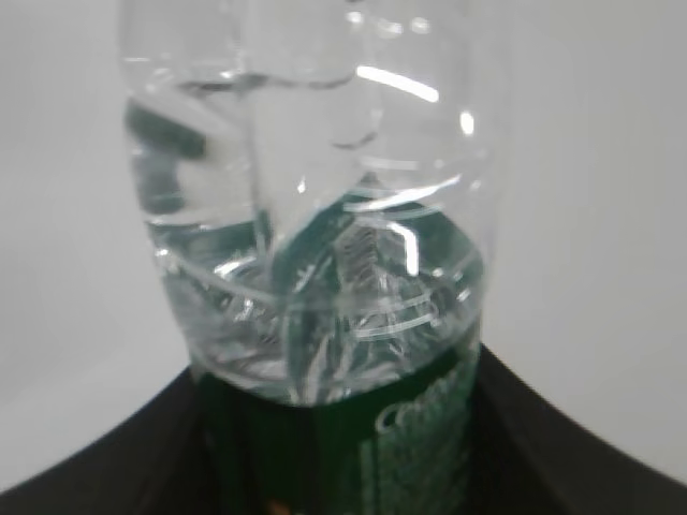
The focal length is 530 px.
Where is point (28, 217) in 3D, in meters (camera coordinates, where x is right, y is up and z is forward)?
(-0.150, 0.010, 0.252)

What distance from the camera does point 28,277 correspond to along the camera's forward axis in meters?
0.253

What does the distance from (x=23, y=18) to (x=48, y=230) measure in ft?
0.327

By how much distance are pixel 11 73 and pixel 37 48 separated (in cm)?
1.7

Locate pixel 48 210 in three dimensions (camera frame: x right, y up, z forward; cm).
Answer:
(-14.3, 1.3, 25.5)

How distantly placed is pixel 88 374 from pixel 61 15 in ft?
0.568

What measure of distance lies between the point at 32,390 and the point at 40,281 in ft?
0.171

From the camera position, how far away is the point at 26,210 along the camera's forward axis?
251 millimetres

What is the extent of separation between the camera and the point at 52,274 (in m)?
0.257

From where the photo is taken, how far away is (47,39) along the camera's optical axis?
0.251m

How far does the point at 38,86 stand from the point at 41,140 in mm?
25

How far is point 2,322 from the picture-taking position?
0.243 metres

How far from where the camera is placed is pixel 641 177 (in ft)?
0.988

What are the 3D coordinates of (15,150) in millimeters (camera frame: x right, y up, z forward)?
(-155, 41, 248)

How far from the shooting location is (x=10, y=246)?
24.7 centimetres

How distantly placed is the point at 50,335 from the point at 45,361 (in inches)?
0.50

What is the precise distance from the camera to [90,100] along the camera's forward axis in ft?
0.846

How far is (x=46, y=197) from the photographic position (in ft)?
0.834
